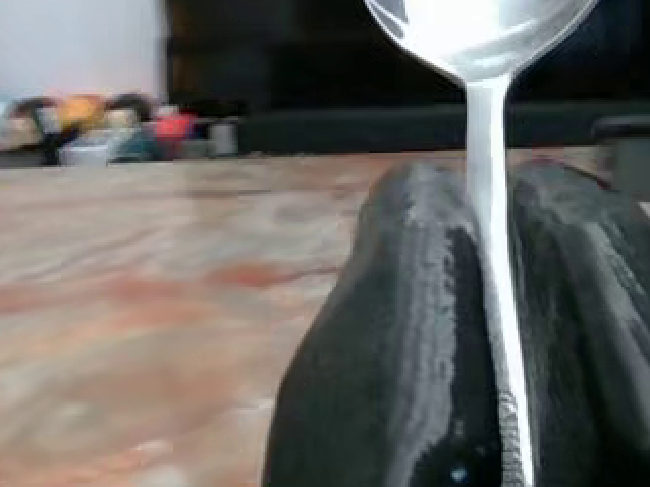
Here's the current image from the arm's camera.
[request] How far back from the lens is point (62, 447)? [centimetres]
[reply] ~38.6 centimetres
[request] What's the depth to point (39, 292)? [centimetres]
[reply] ~58.1 centimetres
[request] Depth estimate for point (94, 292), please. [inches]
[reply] ~22.5 inches
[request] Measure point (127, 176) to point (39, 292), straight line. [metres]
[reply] ~0.354 metres
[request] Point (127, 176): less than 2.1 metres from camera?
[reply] Yes
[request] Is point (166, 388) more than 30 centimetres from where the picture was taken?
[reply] Yes
